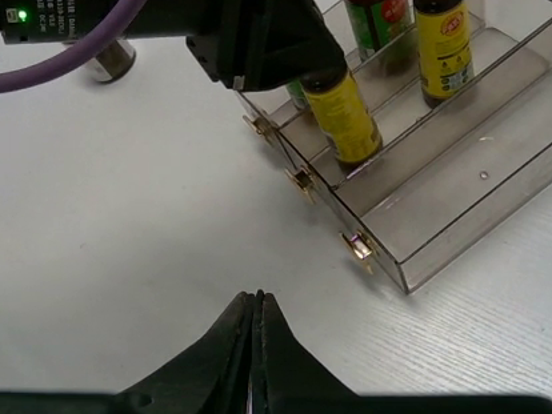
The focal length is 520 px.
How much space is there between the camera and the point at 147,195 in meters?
0.54

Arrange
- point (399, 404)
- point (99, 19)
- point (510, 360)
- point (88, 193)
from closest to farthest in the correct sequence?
point (399, 404) → point (99, 19) → point (510, 360) → point (88, 193)

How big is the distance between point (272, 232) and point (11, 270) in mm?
297

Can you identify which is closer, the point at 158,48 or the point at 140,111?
the point at 140,111

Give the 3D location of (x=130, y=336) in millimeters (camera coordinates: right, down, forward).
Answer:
(-131, 116, 461)

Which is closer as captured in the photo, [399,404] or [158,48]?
[399,404]

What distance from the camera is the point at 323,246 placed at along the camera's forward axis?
439mm

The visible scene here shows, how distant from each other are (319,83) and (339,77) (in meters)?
0.01

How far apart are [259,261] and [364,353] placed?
0.12 m

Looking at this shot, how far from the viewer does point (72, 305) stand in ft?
1.64

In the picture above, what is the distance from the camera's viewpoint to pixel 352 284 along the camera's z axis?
414 millimetres

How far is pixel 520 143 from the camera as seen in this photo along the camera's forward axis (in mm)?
424

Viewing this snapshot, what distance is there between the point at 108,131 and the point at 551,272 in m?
0.47

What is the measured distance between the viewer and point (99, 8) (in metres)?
0.25

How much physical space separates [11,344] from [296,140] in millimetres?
342

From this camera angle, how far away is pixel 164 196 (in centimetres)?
52.8

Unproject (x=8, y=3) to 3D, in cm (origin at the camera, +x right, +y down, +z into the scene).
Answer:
(-11.9, -9.1, 23.9)

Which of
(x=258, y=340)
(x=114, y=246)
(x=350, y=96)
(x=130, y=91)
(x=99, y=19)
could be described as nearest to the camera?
(x=258, y=340)

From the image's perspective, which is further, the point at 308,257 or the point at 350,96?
the point at 308,257

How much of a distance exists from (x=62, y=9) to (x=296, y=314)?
0.27 metres

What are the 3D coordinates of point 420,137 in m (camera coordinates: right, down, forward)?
(0.112, -0.053, 0.407)

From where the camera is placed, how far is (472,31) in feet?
1.61

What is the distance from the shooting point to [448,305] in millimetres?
380
